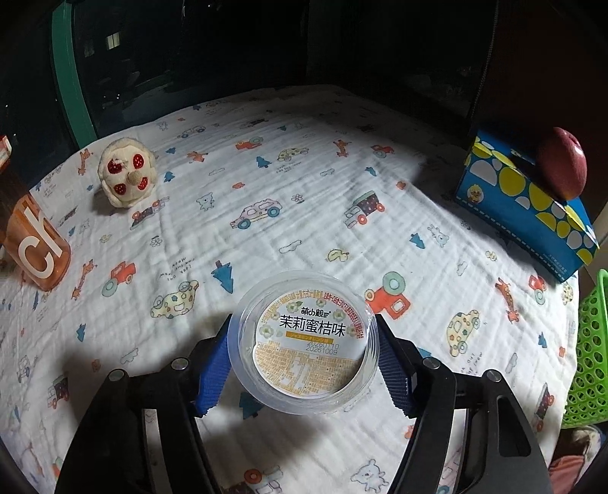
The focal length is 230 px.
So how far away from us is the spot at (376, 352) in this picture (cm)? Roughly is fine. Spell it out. Ten centimetres.
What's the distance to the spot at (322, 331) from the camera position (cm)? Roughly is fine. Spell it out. Eleven centimetres.
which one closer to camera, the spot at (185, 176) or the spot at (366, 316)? The spot at (366, 316).
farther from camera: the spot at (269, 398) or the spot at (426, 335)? The spot at (426, 335).
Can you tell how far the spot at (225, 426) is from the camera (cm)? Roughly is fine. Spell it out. Twelve centimetres.
